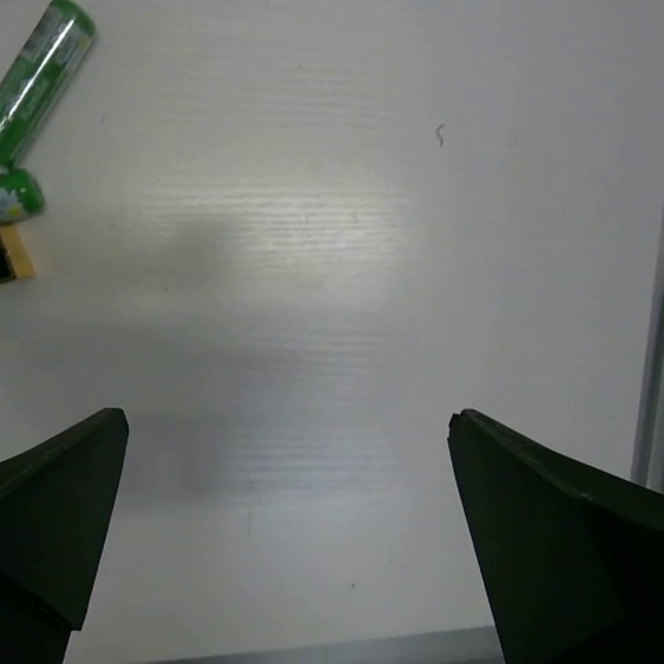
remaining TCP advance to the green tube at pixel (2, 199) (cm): 9.9
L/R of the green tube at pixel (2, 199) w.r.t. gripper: left
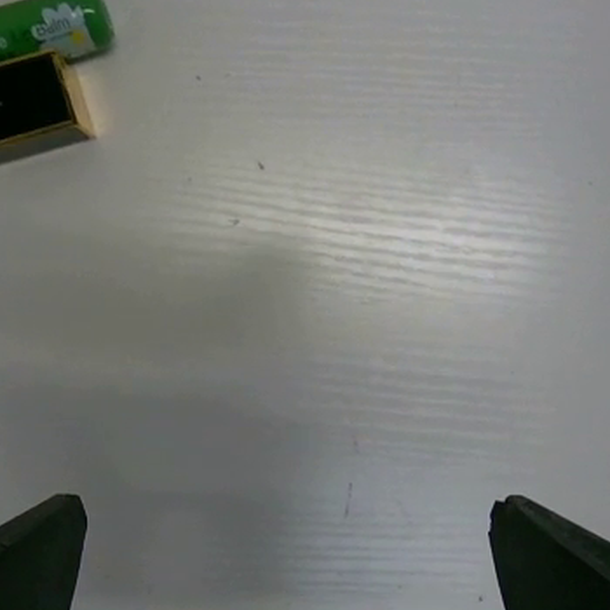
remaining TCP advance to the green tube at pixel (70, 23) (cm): 13.9
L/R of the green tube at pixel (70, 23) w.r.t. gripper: left
